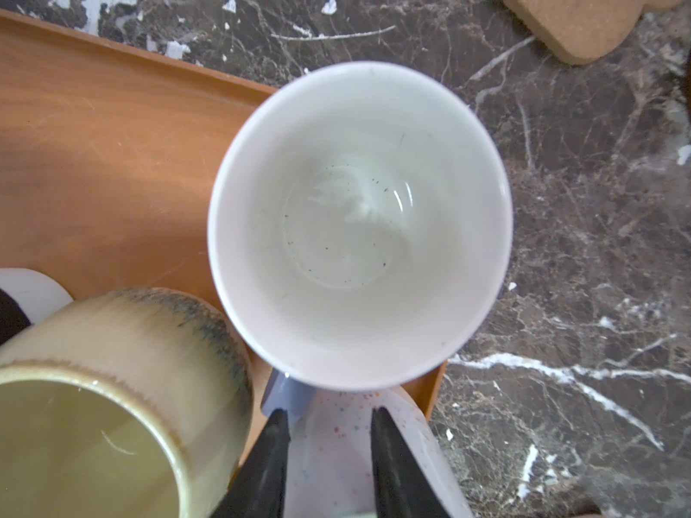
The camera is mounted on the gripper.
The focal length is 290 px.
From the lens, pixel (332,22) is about 15.5 cm away.
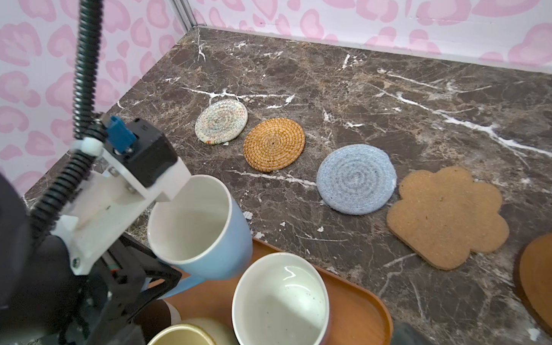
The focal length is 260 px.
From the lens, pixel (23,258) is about 7.9 cm away.
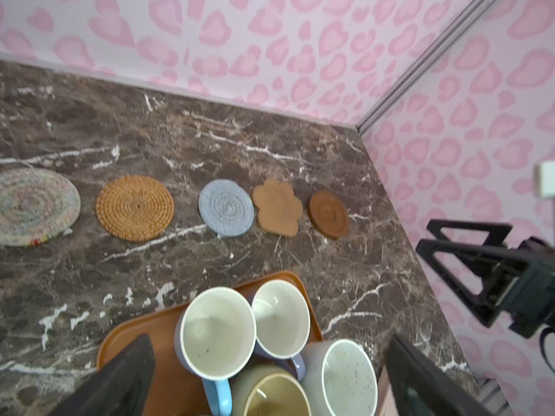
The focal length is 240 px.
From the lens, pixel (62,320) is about 27.6 cm away.
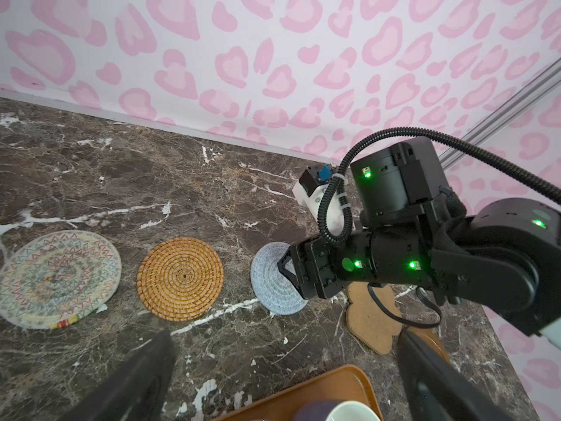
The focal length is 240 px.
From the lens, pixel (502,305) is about 14.1 cm away.
